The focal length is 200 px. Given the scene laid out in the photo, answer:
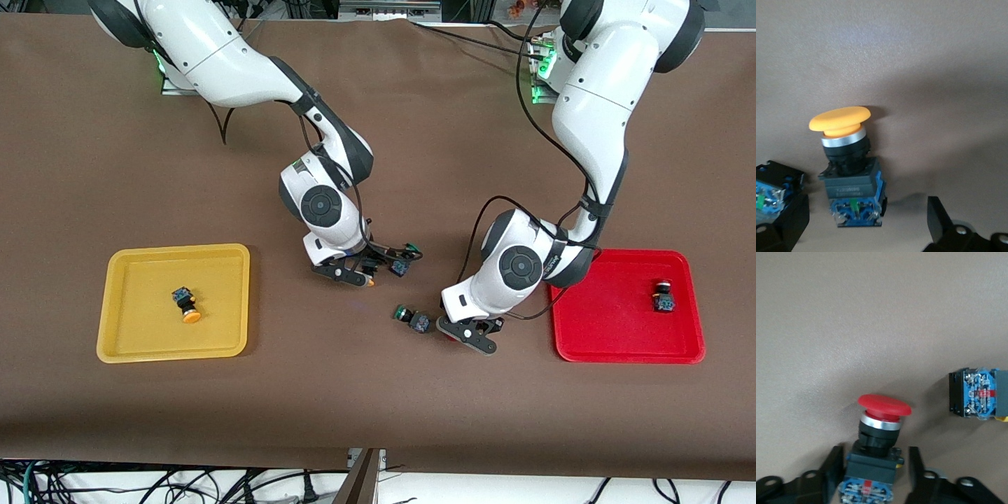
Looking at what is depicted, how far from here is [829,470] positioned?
12.9cm

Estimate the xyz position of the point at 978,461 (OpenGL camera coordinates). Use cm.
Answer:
(8.2, -7.1, -16.8)

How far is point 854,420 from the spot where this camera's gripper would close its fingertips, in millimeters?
34

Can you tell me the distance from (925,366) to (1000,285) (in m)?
0.098

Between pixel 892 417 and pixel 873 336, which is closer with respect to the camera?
pixel 892 417

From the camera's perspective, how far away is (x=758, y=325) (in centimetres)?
16.3

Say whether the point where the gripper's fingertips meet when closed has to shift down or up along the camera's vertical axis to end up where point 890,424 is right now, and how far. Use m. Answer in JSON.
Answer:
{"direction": "up", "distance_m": 0.033}

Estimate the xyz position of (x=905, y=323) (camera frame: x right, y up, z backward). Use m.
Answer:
(0.020, 0.046, -0.169)

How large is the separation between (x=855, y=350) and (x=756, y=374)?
0.080 metres

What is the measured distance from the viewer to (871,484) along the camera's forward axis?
0.448ft

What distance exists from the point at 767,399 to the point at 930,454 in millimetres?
139

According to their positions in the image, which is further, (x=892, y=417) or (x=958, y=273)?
(x=958, y=273)

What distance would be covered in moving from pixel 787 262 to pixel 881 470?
0.176 metres

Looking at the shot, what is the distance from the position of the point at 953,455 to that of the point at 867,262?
0.176 meters

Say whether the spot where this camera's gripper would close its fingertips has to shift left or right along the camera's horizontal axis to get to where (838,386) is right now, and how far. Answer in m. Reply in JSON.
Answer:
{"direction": "left", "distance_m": 0.030}

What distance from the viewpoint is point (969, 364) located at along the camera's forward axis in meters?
0.171

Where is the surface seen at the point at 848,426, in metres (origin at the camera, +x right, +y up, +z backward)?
(-0.027, -0.039, -0.164)

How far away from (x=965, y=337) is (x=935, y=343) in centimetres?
2.6

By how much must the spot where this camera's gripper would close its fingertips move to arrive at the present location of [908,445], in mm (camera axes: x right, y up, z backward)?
(27, 8, -2)

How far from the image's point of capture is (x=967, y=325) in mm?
172

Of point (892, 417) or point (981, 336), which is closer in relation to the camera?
point (892, 417)

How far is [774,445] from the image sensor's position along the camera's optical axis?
0.527 feet

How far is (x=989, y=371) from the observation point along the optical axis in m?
0.144

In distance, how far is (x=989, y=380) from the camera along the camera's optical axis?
0.142m

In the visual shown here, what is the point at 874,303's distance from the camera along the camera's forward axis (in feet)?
0.552
